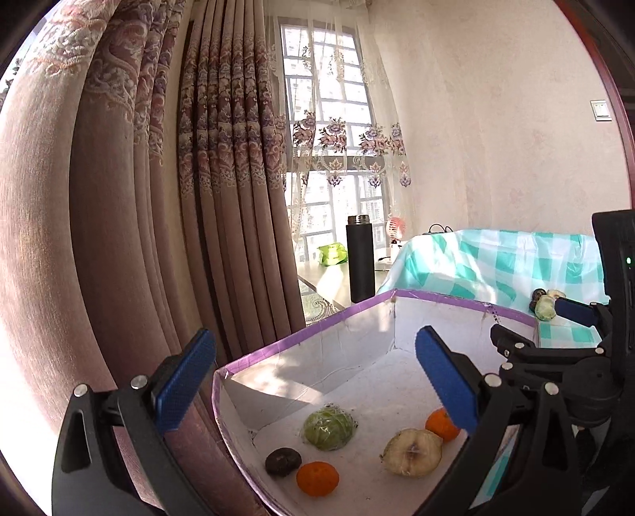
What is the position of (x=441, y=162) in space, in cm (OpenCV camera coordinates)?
(58.7, -46.1, 98.0)

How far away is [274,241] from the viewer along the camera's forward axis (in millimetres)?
817

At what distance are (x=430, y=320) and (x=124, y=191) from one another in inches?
17.21

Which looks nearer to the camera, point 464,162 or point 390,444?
point 390,444

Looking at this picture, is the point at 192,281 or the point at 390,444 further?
the point at 192,281

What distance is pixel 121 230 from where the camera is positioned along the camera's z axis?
0.17 metres

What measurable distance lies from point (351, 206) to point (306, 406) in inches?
50.59

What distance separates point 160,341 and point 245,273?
0.58 meters

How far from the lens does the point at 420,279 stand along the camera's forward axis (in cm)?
43.4

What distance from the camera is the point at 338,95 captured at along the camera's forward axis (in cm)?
118.3

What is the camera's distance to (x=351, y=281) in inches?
24.20

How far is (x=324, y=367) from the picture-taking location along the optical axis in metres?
0.33

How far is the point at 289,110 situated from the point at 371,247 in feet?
2.59

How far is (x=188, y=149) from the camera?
65.9cm

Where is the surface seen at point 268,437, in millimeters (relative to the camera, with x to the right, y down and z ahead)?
(-64, 230, 254)

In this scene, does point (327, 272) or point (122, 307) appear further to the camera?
point (327, 272)

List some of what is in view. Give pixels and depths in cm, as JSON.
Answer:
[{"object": "green fruit", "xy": [328, 427], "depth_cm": 23.4}, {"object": "black flask", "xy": [360, 258], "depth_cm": 58.5}, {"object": "dark fruit", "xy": [283, 461], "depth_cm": 19.3}, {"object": "green bag", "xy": [332, 254], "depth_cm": 107.0}, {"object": "pale halved fruit", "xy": [413, 453], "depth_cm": 17.5}]

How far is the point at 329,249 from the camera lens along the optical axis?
1075 mm
